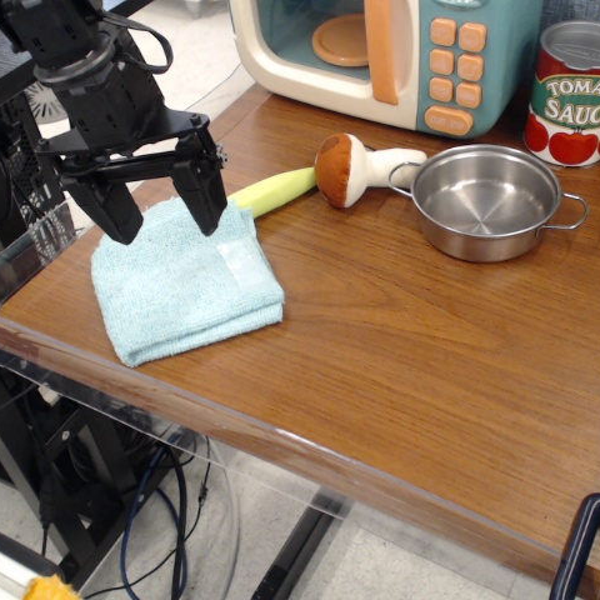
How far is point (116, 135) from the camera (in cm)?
38.6
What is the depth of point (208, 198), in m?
0.409
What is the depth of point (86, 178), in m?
0.412
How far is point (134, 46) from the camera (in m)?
0.396
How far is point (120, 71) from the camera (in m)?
0.382
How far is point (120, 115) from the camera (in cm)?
37.9
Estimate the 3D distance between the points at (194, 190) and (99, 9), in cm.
9.7
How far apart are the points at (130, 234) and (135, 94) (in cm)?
8.9
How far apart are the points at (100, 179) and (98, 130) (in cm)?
4.0
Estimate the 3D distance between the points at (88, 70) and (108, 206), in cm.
9.2
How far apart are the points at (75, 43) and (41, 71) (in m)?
0.023
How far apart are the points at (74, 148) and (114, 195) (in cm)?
4.1
